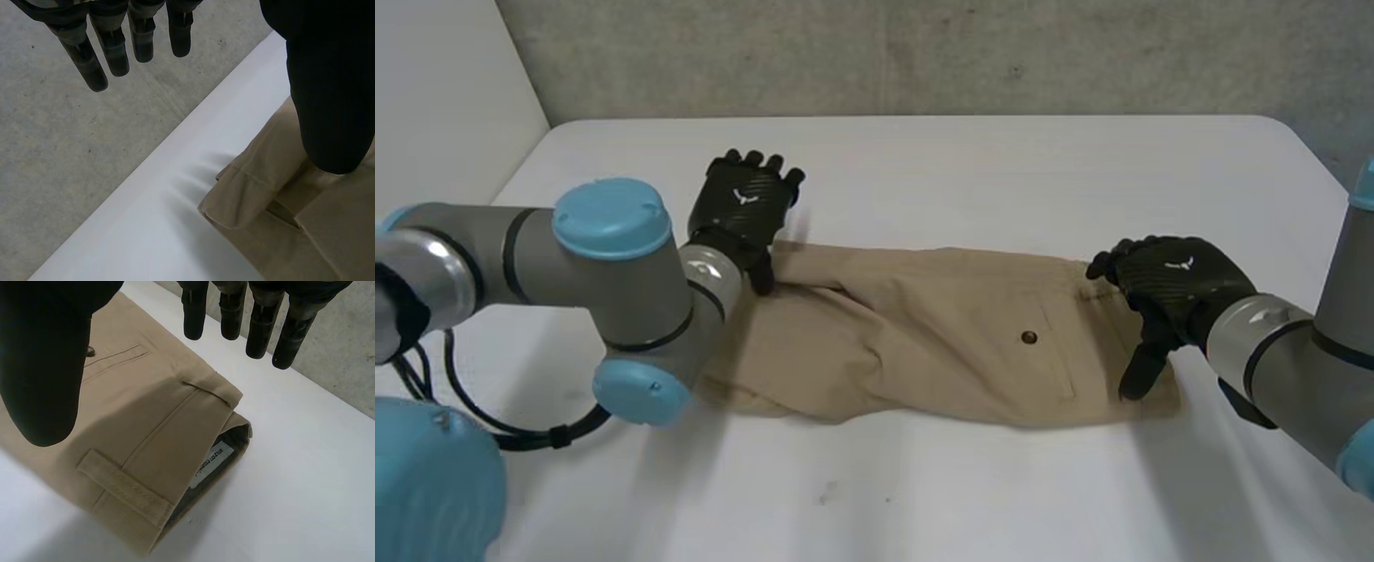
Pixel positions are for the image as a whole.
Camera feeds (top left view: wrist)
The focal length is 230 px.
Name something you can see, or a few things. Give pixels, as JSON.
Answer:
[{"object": "leg hem", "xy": [245, 186]}]

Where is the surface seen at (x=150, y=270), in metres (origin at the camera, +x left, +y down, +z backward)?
(0.034, 0.117, -0.208)

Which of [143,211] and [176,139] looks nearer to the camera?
[143,211]

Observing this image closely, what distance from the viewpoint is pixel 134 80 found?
52.1cm

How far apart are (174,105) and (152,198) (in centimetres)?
28.6

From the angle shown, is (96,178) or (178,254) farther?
(96,178)

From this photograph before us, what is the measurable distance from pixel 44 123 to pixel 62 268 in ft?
0.893

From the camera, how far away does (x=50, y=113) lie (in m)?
0.463

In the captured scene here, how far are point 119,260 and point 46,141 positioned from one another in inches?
12.62

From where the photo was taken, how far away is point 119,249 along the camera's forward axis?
28.0 cm

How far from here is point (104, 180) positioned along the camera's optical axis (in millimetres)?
509

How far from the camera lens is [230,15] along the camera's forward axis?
1.977ft

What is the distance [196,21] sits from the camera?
56.8cm

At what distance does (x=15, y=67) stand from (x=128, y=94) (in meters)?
0.214

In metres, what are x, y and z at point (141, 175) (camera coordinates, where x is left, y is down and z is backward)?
(0.090, 0.065, -0.449)

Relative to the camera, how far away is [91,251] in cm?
33.8

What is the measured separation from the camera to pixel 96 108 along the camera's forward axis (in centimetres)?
49.5

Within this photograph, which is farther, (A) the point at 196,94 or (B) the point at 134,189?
(A) the point at 196,94
